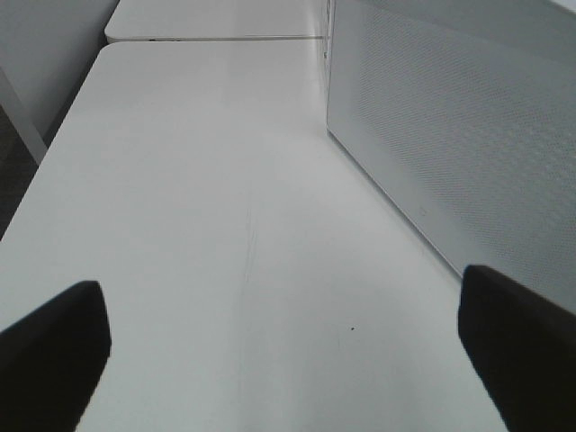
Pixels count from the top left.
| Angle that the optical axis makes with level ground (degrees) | 51 |
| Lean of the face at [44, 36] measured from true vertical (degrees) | 1 |
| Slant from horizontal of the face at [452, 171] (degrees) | 90 |
